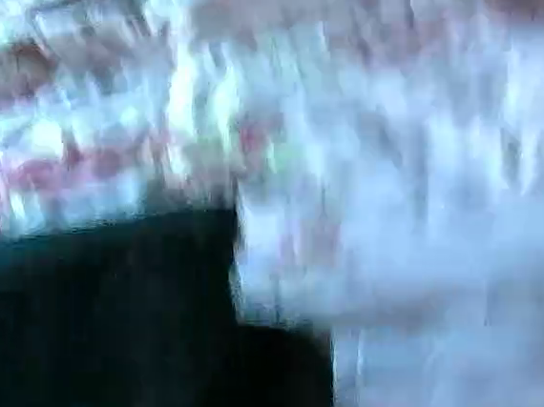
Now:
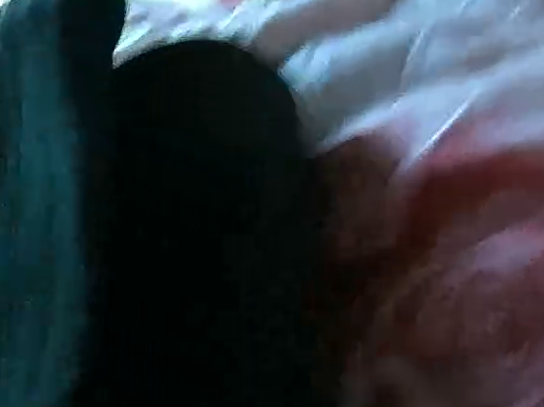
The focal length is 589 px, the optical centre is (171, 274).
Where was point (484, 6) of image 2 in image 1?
[489, 355]
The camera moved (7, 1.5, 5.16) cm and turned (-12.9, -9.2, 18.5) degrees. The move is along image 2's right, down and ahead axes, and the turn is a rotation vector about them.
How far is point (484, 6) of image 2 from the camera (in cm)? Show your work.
Match in image 1: (489, 355)
Lens distortion: too large to triangulate
Estimated depth ≈ 13.3 cm
